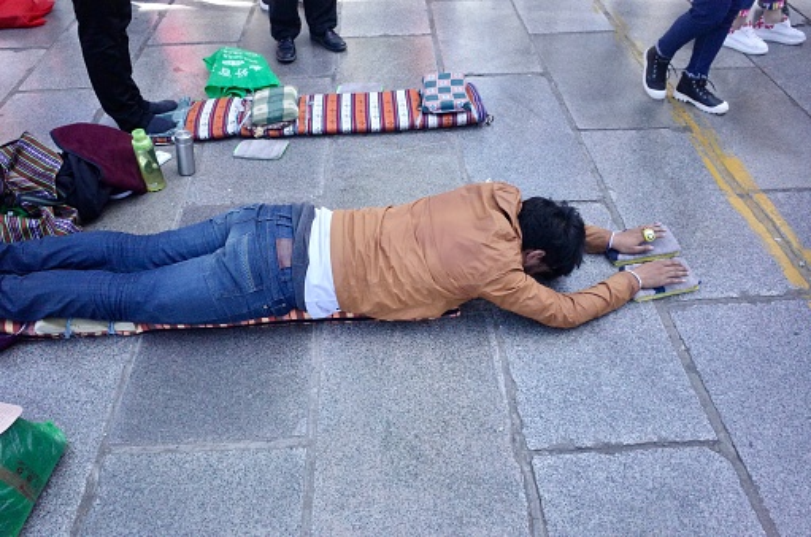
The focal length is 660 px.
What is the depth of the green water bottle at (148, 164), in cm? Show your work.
Edge pixels: (137, 129), (157, 191)
True size across the view ≈ 35.6 cm
Size in pixels = √((157 - 137)² + (191 - 129)²) = 65 px
Distance = focal length · true size / size in pixels = 660 · 35.6 / 65 = 361.5 cm
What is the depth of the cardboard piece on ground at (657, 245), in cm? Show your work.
Edge pixels: (612, 264), (675, 237)
True size across the view ≈ 32.1 cm
Size in pixels = √((675 - 612)² + (264 - 237)²) = 69 px
Distance = focal length · true size / size in pixels = 660 · 32.1 / 69 = 307.0 cm
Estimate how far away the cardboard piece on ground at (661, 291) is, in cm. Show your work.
Edge pixels: (635, 294), (699, 283)
True size across the view ≈ 29.0 cm
Size in pixels = √((699 - 635)² + (294 - 283)²) = 65 px
Distance = focal length · true size / size in pixels = 660 · 29.0 / 65 = 294.5 cm
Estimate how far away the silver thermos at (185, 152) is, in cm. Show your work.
Edge pixels: (182, 129), (186, 176)
True size across the view ≈ 26.9 cm
Size in pixels = √((186 - 182)² + (176 - 129)²) = 47 px
Distance = focal length · true size / size in pixels = 660 · 26.9 / 47 = 377.7 cm
